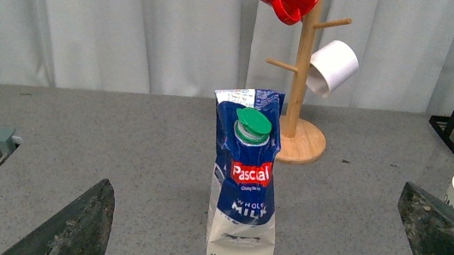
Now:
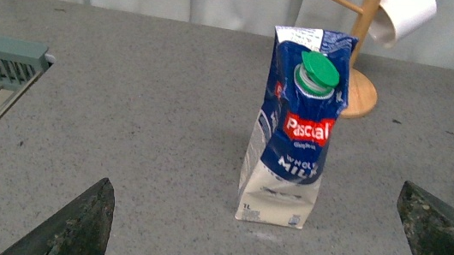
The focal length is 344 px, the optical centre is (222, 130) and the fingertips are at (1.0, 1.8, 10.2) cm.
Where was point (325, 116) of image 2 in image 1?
[264, 160]
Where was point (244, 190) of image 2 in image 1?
[208, 240]
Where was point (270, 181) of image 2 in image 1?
[228, 227]
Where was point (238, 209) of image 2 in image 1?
out of view
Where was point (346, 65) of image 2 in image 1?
[276, 115]
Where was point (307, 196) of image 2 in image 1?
[265, 236]
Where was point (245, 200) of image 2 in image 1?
[211, 250]
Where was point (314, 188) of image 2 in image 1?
[270, 228]
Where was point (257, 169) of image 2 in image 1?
[216, 217]
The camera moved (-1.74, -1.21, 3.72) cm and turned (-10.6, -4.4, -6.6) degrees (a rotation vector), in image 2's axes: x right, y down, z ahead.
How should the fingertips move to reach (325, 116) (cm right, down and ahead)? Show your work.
Same point in image 1: (264, 160)
Lens distortion: small
Corrected for the turn = (264, 160) rotated by (10.6, 4.4, 6.6) degrees = (291, 103)
Parallax in x = 291 - 325 = -34 px
Pixels from centre = 291 - 222 = 69 px
Depth = (focal length × move right - pixels from centre × move ahead) / parallax = (344 × (-1.74) - 69 × 3.72) / (-34) = (-598.56 - 256.68) / (-34) = -855.24 / (-34) = 25.2 cm
Right of the camera = (x - centre x) × depth / focal length = (325 - 222) × 25.2 / 344 = 7.5 cm
Down from the camera = (y - centre y) × depth / focal length = (116 - 130) × 25.2 / 344 = -1.0 cm
Offset = (right, down, depth) - fingertips = (7.5, -1.0, 25.2) - (1.0, 1.8, 10.2) = (6.5, -2.8, 15.0) cm
If I closed now, would that point be between the fingertips? no
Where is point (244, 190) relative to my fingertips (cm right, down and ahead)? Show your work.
Same point in image 1: (208, 240)
Lens distortion: small
Corrected for the turn = (208, 240) rotated by (10.6, 4.4, 6.6) degrees = (226, 172)
Parallax in x = 226 - 244 = -18 px
Pixels from centre = 226 - 222 = 4 px
Depth = (focal length × move right - pixels from centre × move ahead) / parallax = (344 × (-1.74) - 4 × 3.72) / (-18) = (-598.56 - 14.88) / (-18) = -613.44 / (-18) = 34.1 cm
Right of the camera = (x - centre x) × depth / focal length = (244 - 222) × 34.1 / 344 = 2.2 cm
Down from the camera = (y - centre y) × depth / focal length = (190 - 130) × 34.1 / 344 = 5.9 cm
Offset = (right, down, depth) - fingertips = (2.2, 5.9, 34.1) - (1.0, 1.8, 10.2) = (1.2, 4.1, 23.9) cm
If I closed now, would that point be between the fingertips? no
